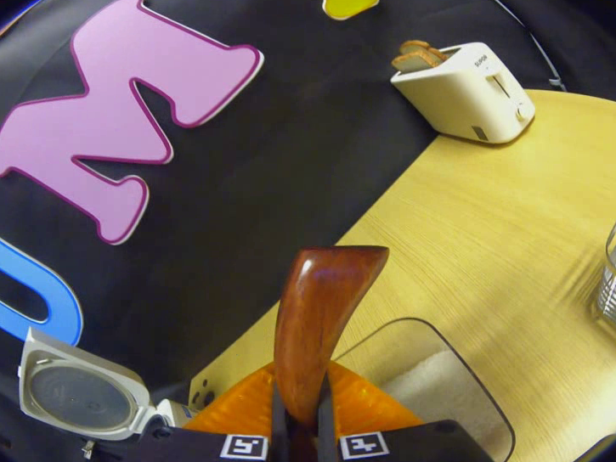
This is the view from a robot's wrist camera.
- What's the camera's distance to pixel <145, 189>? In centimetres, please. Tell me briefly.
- The distance from the camera to pixel <145, 189> is 31.8 cm.
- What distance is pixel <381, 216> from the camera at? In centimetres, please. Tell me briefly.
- In this image, the depth of pixel <381, 216> is roughly 47.9 cm.
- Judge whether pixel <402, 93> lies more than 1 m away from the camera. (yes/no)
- No
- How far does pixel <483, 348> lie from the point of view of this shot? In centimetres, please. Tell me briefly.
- Pixel <483, 348> appears at a camera distance of 20.6 cm.
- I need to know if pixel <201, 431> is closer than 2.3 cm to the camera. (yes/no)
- No
